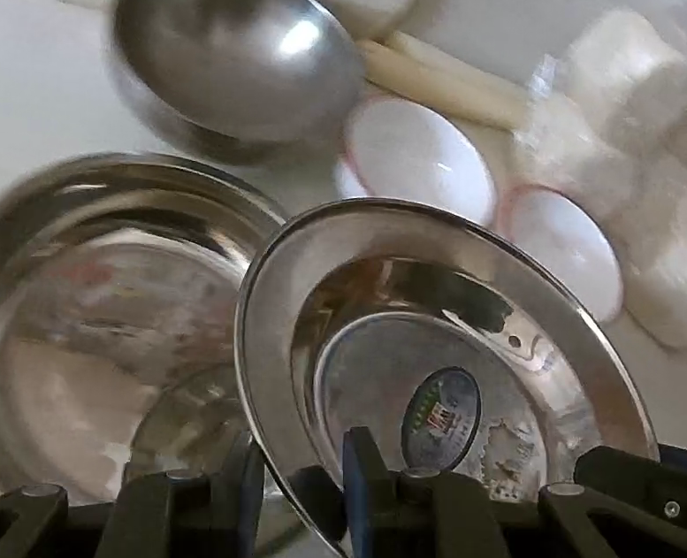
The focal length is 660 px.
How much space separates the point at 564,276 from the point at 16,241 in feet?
0.952

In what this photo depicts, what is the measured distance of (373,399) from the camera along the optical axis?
196 mm

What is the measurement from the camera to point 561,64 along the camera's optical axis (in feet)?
1.150

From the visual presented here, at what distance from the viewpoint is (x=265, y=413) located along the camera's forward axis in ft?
0.509

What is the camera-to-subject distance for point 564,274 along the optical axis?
37.1cm

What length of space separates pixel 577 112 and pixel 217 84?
19.8 cm

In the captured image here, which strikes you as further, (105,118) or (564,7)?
(564,7)

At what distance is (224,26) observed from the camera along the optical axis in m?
0.309

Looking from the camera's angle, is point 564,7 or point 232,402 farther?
point 564,7

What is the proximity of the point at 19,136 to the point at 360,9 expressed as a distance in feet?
0.672

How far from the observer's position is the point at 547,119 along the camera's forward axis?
1.194 ft

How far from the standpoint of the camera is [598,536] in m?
0.080

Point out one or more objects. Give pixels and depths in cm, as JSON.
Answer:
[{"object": "big plate", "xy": [84, 324], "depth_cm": 23.9}]

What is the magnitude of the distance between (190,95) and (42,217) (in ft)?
0.314

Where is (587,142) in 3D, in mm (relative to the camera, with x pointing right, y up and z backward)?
(140, 78, -355)

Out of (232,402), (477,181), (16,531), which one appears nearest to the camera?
(16,531)

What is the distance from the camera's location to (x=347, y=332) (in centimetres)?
20.1

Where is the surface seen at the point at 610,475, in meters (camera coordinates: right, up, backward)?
(0.082, -0.059, -0.183)
